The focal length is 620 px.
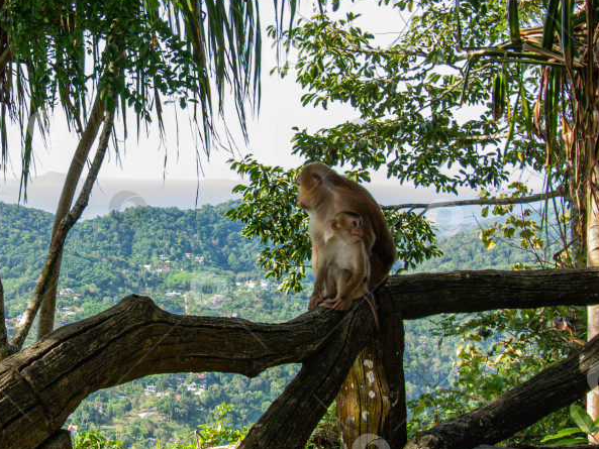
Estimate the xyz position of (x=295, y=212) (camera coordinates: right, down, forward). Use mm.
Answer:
(-28, -79, 4063)

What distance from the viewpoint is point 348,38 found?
14.6ft

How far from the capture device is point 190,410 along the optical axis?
470 cm

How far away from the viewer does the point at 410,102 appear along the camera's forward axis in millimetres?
4140

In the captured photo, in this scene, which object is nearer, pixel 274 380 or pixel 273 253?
pixel 273 253

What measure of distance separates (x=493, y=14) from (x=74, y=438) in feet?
13.4

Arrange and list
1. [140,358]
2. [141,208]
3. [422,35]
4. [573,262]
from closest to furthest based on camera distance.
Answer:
[140,358]
[141,208]
[573,262]
[422,35]

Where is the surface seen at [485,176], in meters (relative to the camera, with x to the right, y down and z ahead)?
(1.37, -0.36, 4.66)

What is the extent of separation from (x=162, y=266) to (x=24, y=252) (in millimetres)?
1857

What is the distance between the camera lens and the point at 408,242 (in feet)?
13.9

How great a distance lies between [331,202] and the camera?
224 cm

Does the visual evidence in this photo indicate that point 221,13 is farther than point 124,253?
No

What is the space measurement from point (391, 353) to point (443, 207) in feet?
9.87

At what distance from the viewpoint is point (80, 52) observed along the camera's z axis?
183 cm

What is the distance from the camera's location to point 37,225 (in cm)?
508

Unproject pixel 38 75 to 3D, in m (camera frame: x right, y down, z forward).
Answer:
(-0.81, -0.47, 1.89)

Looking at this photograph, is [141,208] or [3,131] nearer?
[141,208]

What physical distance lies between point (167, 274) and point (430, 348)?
7.50 ft

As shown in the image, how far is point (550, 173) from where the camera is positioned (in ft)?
7.90

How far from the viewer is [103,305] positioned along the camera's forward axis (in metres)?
3.24

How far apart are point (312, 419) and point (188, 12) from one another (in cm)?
171

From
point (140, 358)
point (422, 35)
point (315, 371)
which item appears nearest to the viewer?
point (140, 358)

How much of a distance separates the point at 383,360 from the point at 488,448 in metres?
0.36
